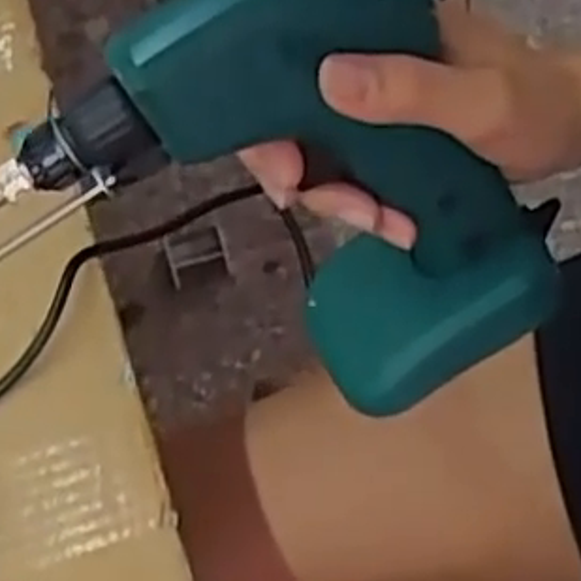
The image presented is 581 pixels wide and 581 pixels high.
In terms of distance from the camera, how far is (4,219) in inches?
13.42

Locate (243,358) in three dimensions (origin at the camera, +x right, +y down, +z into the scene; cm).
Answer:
(-4.9, 6.9, 120.3)

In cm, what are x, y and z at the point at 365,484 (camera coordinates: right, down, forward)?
(3.6, 9.3, 57.2)

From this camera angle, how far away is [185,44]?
0.311 meters

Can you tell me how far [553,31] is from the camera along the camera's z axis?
1.298 m

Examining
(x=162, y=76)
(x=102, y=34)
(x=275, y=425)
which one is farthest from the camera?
(x=102, y=34)

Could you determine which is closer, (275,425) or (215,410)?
(275,425)

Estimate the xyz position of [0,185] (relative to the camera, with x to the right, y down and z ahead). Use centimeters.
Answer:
(-8.5, -3.1, 33.3)

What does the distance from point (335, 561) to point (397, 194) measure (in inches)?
9.86

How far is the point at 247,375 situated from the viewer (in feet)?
3.933

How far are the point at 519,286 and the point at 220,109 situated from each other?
0.134 m

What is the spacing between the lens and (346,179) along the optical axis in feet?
1.246

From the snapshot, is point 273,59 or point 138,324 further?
point 138,324

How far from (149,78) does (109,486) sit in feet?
0.591

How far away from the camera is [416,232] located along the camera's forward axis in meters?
0.384

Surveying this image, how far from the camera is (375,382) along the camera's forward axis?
1.384 feet

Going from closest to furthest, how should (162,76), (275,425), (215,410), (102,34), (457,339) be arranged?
(162,76), (457,339), (275,425), (215,410), (102,34)

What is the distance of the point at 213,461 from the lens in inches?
22.23

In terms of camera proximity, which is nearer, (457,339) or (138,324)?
(457,339)

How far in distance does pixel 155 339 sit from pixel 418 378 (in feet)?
2.654

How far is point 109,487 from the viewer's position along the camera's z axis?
43.6cm

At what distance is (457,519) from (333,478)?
68mm

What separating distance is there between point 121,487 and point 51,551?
0.034m
